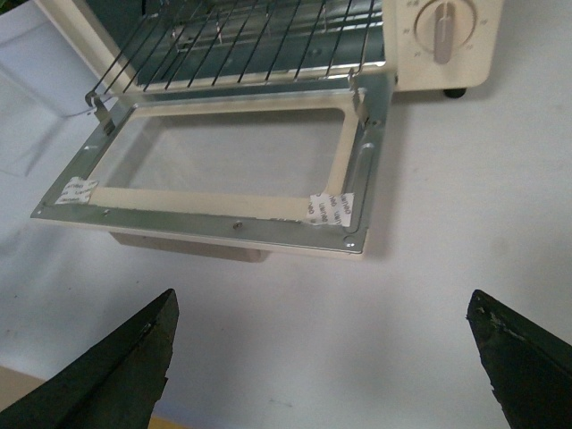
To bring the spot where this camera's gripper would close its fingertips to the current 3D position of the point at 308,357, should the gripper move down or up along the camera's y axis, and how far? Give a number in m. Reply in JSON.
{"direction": "down", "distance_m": 0.062}

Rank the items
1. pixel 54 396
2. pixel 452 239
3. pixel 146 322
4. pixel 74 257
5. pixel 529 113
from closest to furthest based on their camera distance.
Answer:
pixel 54 396
pixel 146 322
pixel 452 239
pixel 529 113
pixel 74 257

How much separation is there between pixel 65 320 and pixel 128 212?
10.3cm

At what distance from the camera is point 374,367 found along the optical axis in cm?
20.2

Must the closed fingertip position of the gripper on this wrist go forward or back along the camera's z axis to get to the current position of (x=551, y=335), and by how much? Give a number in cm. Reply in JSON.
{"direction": "back", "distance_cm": 2.1}

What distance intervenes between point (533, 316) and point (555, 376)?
0.493 feet

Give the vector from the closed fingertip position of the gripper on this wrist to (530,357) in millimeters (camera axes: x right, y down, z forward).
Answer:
(45, 8, -24)

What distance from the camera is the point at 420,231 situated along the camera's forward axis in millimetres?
242

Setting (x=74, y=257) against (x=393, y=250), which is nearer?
(x=393, y=250)

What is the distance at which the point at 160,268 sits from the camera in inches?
11.24

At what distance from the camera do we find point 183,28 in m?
0.398

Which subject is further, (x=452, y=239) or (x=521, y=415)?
(x=452, y=239)

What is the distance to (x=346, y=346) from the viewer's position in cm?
21.3

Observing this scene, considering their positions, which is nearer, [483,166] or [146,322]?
[146,322]

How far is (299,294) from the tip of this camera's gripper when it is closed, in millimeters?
143

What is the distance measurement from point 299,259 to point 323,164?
3.56 inches

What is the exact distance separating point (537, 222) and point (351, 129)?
13.5cm

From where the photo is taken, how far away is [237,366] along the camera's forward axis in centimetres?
22.4

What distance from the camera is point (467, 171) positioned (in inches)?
10.22

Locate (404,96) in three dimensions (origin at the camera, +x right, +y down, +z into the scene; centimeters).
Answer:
(10.6, -11.0, 31.9)

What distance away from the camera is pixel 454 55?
24.4 cm

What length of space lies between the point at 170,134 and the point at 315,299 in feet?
0.836

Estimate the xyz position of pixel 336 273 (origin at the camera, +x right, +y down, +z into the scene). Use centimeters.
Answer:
(3.4, 3.7, 24.1)

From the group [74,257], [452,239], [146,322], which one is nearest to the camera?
[146,322]

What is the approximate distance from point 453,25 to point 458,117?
0.281ft

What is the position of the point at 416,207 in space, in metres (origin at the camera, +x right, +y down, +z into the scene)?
(0.093, -0.008, 0.253)

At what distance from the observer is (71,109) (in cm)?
45.6
